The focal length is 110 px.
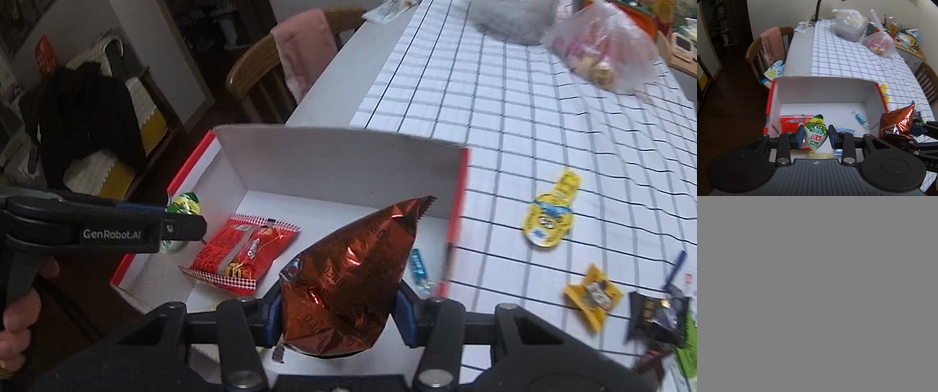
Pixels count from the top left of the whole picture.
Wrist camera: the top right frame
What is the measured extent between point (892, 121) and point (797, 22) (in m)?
1.023

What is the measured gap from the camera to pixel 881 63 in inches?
20.56

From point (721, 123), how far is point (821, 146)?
4.113 feet

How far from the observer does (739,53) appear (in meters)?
1.652

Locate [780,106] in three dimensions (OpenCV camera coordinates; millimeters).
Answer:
(-105, 18, 322)

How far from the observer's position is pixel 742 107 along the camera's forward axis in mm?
1062

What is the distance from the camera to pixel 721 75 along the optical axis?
4.301 feet

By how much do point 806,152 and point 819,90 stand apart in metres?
0.162

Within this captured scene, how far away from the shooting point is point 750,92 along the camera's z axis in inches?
46.48

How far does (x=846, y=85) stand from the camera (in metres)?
0.286

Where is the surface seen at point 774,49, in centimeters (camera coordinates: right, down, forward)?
(-27.3, -33.3, 65.1)

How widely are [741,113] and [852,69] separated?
1.150 metres

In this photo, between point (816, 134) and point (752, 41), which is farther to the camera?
point (752, 41)

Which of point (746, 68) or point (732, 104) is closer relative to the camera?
point (732, 104)

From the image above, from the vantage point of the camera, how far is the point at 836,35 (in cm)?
64.6

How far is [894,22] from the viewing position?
24.39 inches

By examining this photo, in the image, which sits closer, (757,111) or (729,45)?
(757,111)
